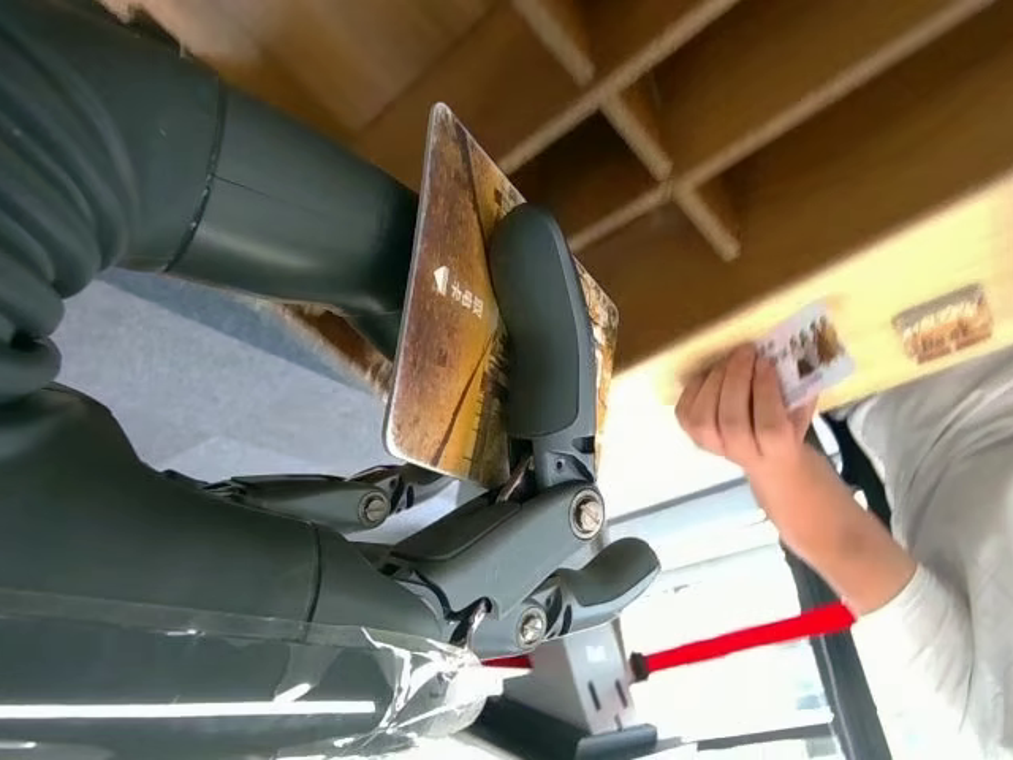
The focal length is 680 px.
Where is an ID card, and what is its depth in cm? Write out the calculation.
Location: (804, 350)
Opposite edges: (787, 319), (824, 387)
Size in the image = sqrt((824 - 787)**2 + (387 - 319)**2) = 77 px
Real size ~ 5.3 cm
Depth = focal length * real size / size in the image = 680 * 5.3 / 77 = 46.8 cm
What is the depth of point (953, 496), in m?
0.784
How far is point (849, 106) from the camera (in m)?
0.158
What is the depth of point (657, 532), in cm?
368.7
